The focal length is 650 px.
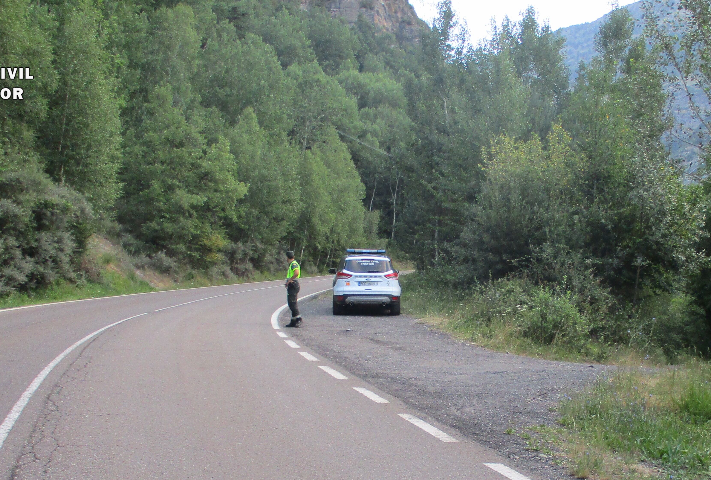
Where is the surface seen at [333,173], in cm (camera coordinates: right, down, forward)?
(-224, -672, 6524)

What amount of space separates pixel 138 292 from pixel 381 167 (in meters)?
39.0

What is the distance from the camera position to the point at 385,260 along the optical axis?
19.2 metres

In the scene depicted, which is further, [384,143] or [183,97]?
[384,143]

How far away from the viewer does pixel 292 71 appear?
75.9 metres

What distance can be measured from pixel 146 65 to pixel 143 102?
3.23m

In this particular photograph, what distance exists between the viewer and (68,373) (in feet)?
28.8

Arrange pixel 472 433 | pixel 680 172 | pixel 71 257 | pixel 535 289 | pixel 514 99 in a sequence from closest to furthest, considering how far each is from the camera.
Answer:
pixel 472 433
pixel 680 172
pixel 535 289
pixel 71 257
pixel 514 99

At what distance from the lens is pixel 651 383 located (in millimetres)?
8553

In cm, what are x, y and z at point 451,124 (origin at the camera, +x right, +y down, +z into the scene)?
(513, -623, 3515)

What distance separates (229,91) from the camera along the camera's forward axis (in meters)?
54.4

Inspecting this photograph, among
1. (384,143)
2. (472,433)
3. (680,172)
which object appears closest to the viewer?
(472,433)

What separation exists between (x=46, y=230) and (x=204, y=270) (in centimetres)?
1802

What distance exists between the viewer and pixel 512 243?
20754 millimetres

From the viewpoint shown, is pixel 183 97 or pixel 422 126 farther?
pixel 183 97

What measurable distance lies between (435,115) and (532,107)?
812 cm

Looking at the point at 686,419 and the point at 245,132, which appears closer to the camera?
the point at 686,419

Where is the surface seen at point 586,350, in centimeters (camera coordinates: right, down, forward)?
(501, 241, 1432)

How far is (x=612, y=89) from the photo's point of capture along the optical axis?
32315 mm

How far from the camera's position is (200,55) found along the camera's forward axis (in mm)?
53521

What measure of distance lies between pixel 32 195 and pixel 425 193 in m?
19.1

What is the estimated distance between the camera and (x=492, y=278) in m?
21.4

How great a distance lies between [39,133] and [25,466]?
26517mm
